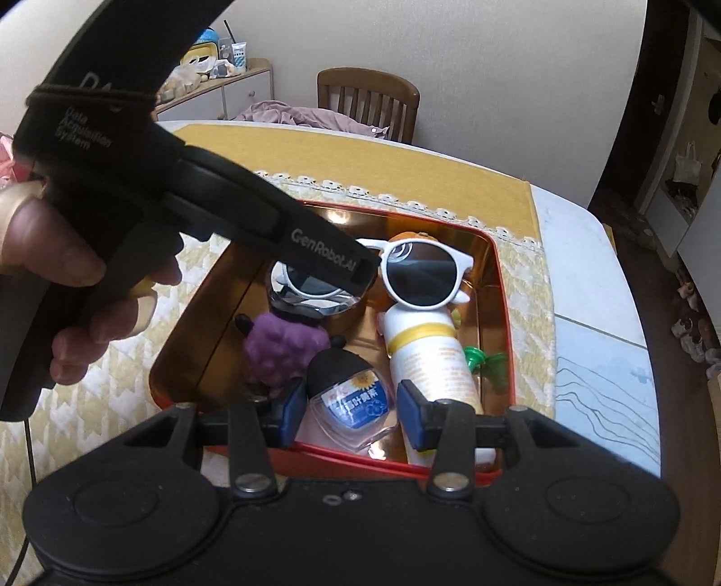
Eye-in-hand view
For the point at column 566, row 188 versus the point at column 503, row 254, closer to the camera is the point at column 503, row 254.
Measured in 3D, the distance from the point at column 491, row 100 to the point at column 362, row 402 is 115.6 centimetres.
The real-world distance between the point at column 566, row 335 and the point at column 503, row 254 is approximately 10.8 centimetres.
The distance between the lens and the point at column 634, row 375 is 22.9 centimetres.
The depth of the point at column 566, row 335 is 25.9 centimetres.
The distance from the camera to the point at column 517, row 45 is 72.4 centimetres.
